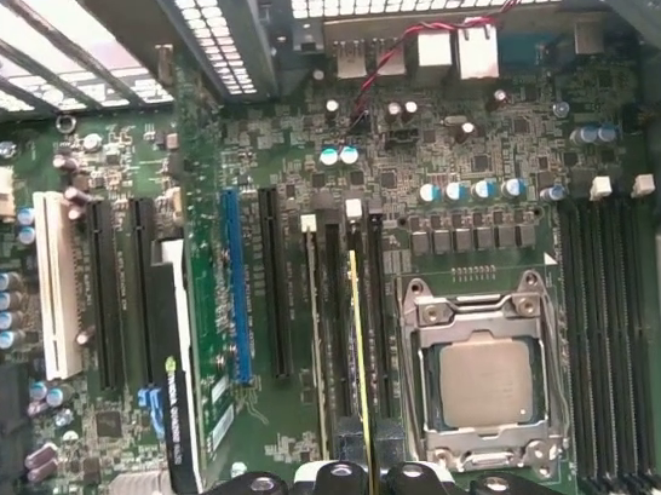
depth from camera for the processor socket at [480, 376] 22.5 centimeters
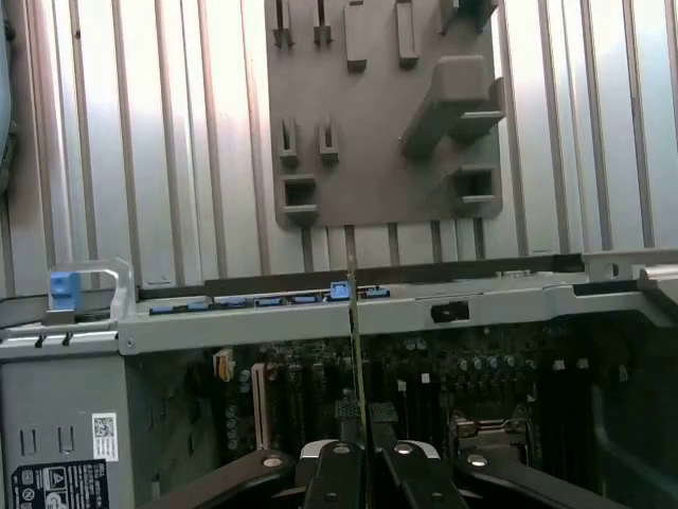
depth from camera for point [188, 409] 30.4 centimeters
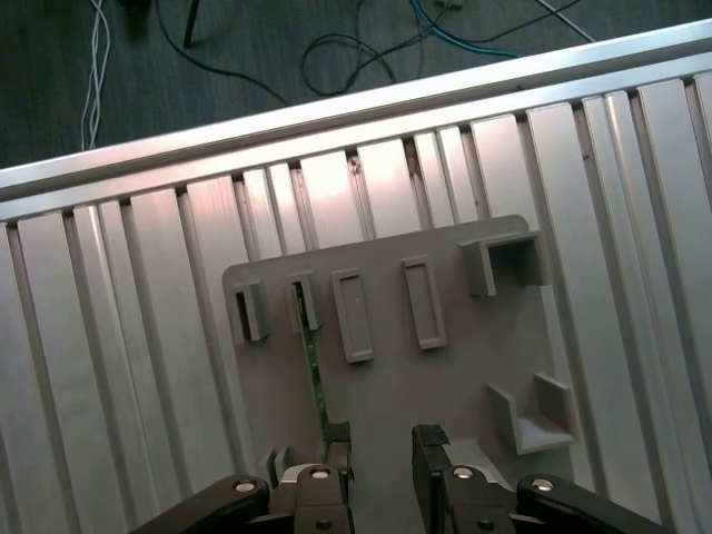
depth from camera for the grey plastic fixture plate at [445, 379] 29.0 centimeters
